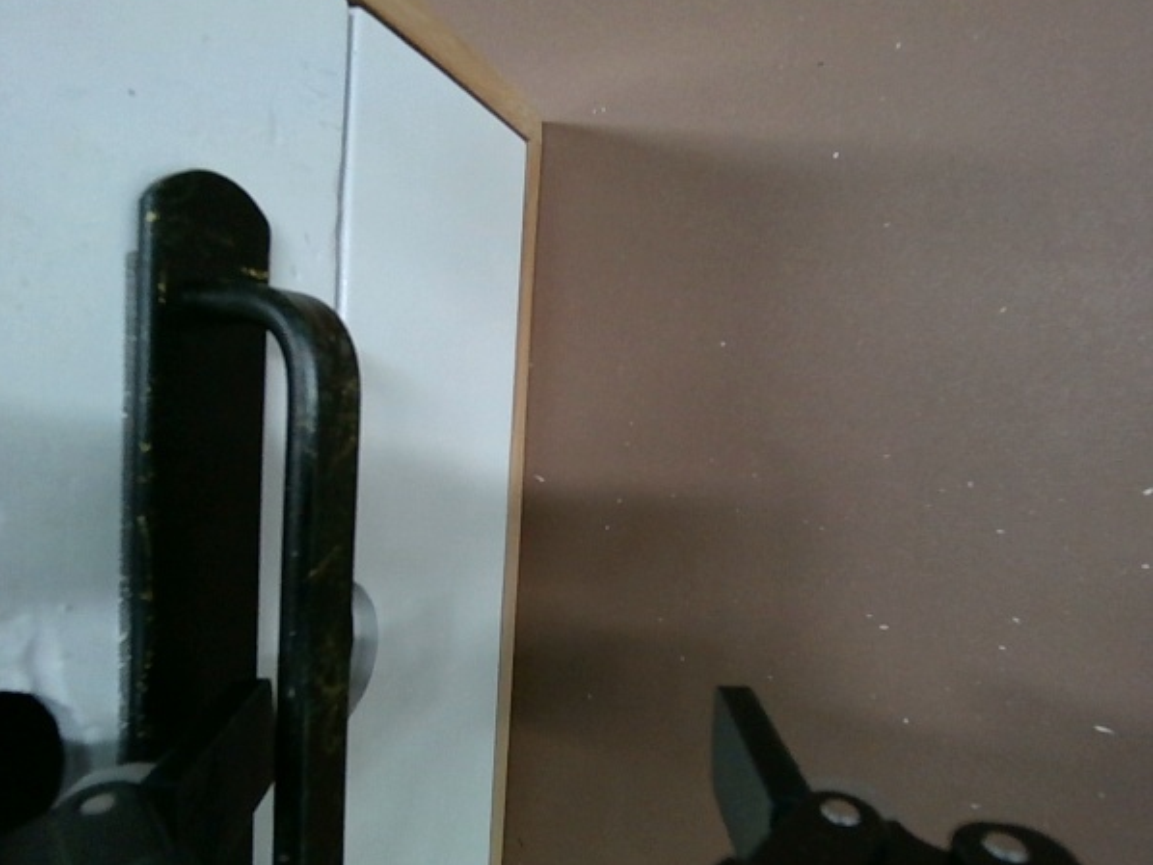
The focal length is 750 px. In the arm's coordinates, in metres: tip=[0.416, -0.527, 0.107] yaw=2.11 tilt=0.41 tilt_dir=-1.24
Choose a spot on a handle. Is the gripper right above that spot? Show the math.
Handle: pixel (315, 553)
Going straight down, the gripper lands at: (639, 613)
Offset right in the picture ≈ -0.011 m
Offset up in the picture ≈ 0.045 m
Picture right, in the arm's axes = (cos(yaw), sin(yaw)) = (cos(2.11), sin(2.11)) = (-0.513, 0.858)
Picture up, in the arm's axes = (-sin(yaw), cos(yaw)) = (-0.858, -0.513)
Move = offset right × picture right + offset up × picture up = -0.011 × (-0.513, 0.858) + 0.045 × (-0.858, -0.513) = (-0.033, -0.033) m
Goal = tip + move = (0.416, -0.527) + (-0.033, -0.033) = (0.383, -0.560) m
Distance to move = √((-0.033)² + (-0.033)²) = 0.047 m
Lined up (within 0.02 m)? 0.047 ≥ 0.02, so no
